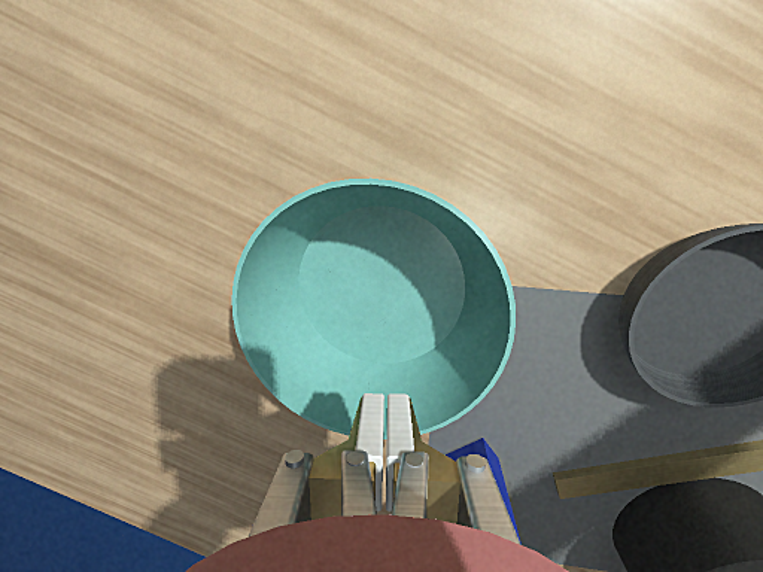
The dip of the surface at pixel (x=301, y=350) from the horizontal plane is 70 deg.
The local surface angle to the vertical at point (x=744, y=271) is 90 deg.
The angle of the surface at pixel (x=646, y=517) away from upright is 0 deg.
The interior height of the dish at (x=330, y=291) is 4.5 cm.
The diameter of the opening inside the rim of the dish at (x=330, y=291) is 12.1 cm.
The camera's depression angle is 69 deg.
